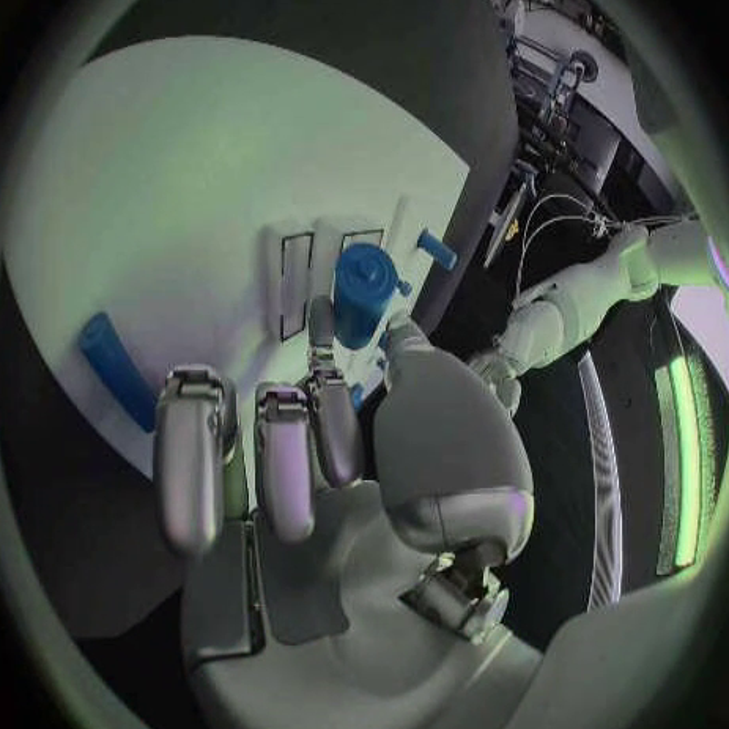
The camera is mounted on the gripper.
depth of the point at [455, 189]
(Unit: cm) Roughly is fine.
Answer:
~23 cm
The point at [306, 310] or the point at [236, 307]: which one is nearer the camera?
Answer:
The point at [236, 307]
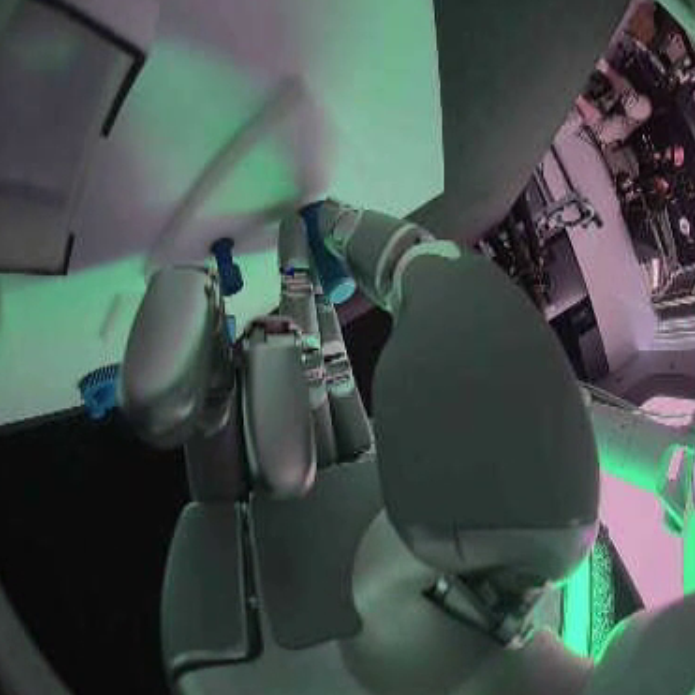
depth of the point at [175, 169]
(Unit: cm) Roughly is fine.
Answer:
~7 cm
The point at [313, 102] or the point at [499, 120]: which one is nearer the camera?
Answer:
The point at [313, 102]
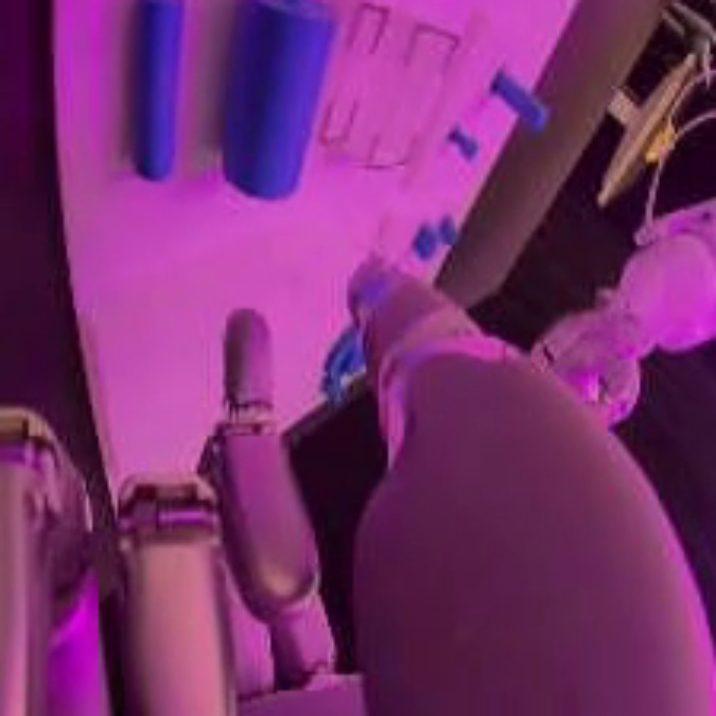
depth of the point at [326, 319]
(Unit: cm) Roughly is fine.
Answer:
~35 cm
The point at [68, 307] or the point at [316, 230]: which one is nearer the camera?
Answer:
The point at [68, 307]
